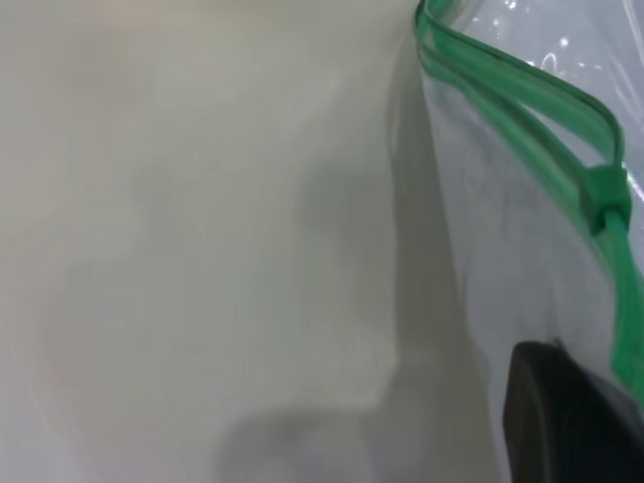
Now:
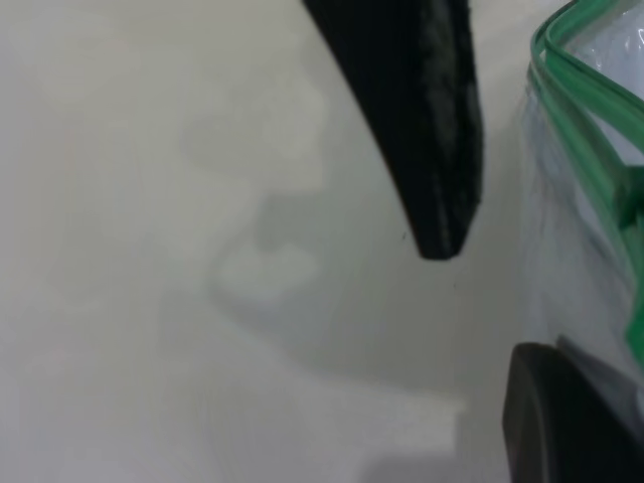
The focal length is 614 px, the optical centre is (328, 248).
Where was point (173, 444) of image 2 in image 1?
[30, 210]
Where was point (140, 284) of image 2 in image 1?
[7, 52]
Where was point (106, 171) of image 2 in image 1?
out of view
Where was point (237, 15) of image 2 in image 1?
out of view
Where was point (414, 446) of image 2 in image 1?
[280, 229]
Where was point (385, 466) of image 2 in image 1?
[250, 245]
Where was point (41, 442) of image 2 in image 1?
out of view
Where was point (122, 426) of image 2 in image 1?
out of view
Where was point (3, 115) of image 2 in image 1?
out of view
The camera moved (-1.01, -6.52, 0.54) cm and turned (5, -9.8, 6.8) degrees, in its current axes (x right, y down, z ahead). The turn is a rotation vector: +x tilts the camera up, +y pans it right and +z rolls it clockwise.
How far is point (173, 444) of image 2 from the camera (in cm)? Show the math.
Same point in image 1: (30, 210)
Lens distortion: small
With the camera's turn undone = (30, 210) rotated by (-5, 9.8, -6.8) degrees = (151, 292)
Shift in y = 292 - 444 = -152 px
Pixels from centre = 292 - 248 = 44 px
Depth = (focal length * move down - pixels from centre * move ahead) / shift = (614 * (-6.52) - 44 * 0.54) / (-152) = (-4003.28 - 23.76) / (-152) = -4027.04 / (-152) = 26.5 cm
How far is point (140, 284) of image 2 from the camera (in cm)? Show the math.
Same point in image 1: (7, 52)
Lens distortion: small
With the camera's turn undone = (7, 52) rotated by (-5, 9.8, -6.8) degrees = (120, 151)
Shift in y = 151 - 284 = -133 px
Pixels from centre = 151 - 248 = -97 px
Depth = (focal length * move down - pixels from centre * move ahead) / shift = (614 * (-6.52) - (-97) * 0.54) / (-133) = (-4003.28 - (-52.38)) / (-133) = -3950.9 / (-133) = 29.7 cm
